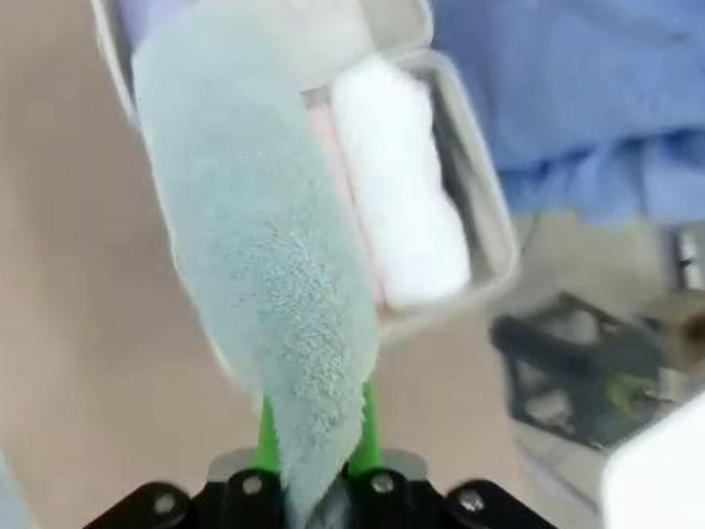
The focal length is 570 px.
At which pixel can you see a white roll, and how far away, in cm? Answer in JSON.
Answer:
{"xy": [404, 198], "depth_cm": 49.9}

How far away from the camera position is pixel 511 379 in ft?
5.332

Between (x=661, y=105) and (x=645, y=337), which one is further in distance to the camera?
(x=645, y=337)

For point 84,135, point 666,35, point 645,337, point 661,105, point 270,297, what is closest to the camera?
point 270,297

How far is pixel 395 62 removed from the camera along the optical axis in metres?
0.484

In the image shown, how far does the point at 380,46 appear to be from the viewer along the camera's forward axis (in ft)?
1.947

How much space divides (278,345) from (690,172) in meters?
0.574

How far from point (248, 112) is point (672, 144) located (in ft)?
1.829

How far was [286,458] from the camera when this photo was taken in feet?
0.383

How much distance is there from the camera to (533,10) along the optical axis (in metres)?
0.566

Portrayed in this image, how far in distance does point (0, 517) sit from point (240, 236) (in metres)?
0.835

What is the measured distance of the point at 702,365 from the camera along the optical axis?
5.283ft

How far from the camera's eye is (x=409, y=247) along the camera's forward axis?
1.658 feet

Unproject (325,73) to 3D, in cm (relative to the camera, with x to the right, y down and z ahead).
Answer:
(-2.7, -20.9, 60.3)

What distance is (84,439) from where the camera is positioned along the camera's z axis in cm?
58.1

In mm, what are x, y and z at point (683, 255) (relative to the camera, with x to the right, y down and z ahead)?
(1164, -33, 1780)

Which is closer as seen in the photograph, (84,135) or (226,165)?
(226,165)

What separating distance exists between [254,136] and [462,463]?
624 millimetres

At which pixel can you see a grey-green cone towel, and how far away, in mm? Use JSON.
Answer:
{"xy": [261, 255], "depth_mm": 138}
